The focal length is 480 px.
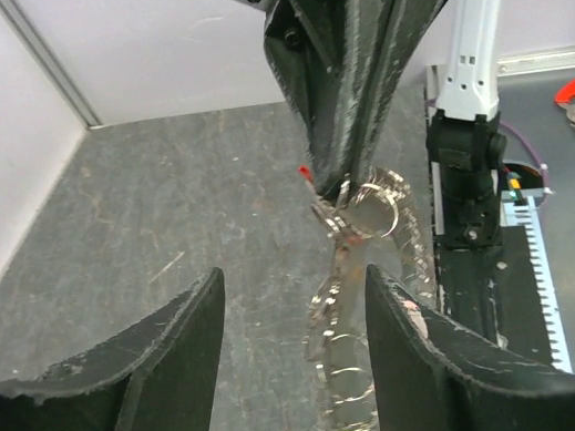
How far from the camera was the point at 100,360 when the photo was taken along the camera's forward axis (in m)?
0.08

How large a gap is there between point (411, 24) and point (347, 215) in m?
0.06

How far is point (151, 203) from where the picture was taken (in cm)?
83.2

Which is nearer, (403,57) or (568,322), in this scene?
(403,57)

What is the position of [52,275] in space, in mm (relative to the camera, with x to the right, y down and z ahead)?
(-379, 97, 780)

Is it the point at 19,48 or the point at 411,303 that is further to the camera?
the point at 19,48

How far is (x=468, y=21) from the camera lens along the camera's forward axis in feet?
1.62

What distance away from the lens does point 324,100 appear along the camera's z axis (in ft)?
0.54

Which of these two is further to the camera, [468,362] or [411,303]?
[411,303]

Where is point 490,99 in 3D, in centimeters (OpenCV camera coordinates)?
(22.5, -12.9, 52.4)

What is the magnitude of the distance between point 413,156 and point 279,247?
0.25 m

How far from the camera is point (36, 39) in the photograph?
0.93 metres

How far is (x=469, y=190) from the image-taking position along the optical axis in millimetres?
616

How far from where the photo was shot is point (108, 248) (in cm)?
78.6

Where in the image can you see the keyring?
[339, 391]

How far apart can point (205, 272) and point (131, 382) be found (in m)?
0.64

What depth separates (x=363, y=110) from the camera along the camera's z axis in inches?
5.74

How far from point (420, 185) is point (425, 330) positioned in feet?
2.07
